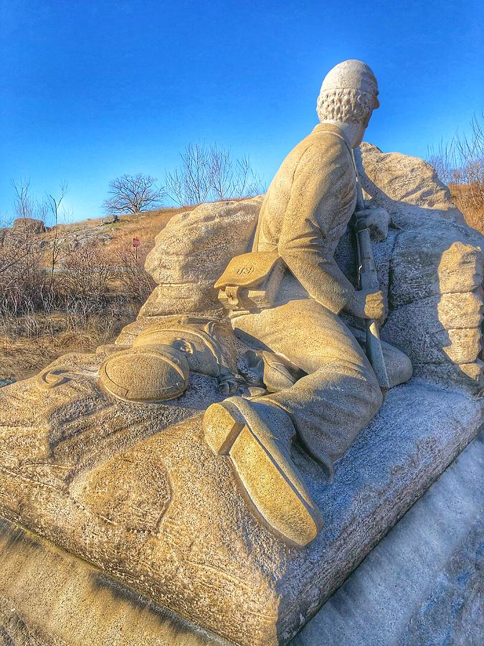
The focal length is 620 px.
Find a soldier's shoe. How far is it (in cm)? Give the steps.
Location: (264, 464)
Opposite edges: (226, 400), (308, 542)
Apparent size = √((308 − 226)² + (542 − 400)²) = 164 px
Actual size ≈ 29.5 cm
Depth = focal length × actual size / apparent size = 620 × 29.5 / 164 = 111.5 cm
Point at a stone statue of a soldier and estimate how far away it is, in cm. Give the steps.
Location: (307, 319)
Opposite edges: (275, 530), (347, 60)
Apparent size = √((347 − 275)² + (530 − 60)²) = 475 px
Actual size ≈ 121.7 cm
Depth = focal length × actual size / apparent size = 620 × 121.7 / 475 = 158.9 cm
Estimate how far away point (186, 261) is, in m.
1.749
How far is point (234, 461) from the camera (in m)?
1.144
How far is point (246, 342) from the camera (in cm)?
168.4
